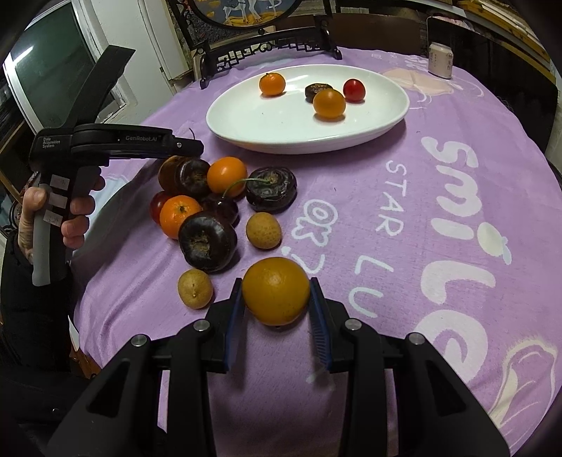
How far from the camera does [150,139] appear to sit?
0.460 feet

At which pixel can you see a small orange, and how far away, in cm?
[275, 289], 9.9 cm

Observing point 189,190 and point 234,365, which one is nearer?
point 234,365

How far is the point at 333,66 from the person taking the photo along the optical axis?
0.908ft

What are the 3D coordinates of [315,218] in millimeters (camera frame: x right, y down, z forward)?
(28, -8, 159)

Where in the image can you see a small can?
(440, 59)

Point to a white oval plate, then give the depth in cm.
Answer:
(246,115), 26.5 cm

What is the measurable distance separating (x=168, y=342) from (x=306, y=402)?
7.7 centimetres

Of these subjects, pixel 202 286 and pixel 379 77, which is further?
pixel 379 77

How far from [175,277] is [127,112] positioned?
4.577ft

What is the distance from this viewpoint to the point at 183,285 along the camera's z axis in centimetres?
12.5

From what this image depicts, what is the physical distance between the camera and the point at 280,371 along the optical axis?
10.2 cm

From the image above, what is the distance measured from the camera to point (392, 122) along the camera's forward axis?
157 millimetres

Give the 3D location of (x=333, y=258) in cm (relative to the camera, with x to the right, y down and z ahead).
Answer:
(3.7, 1.9, 13.9)

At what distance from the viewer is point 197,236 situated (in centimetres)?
13.9

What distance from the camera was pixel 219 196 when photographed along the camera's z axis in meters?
0.17

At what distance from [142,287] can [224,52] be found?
62.1cm

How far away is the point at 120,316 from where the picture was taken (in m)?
0.14

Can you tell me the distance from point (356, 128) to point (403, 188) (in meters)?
0.09

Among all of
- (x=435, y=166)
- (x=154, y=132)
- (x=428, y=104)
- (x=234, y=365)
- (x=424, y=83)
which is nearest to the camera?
(x=234, y=365)
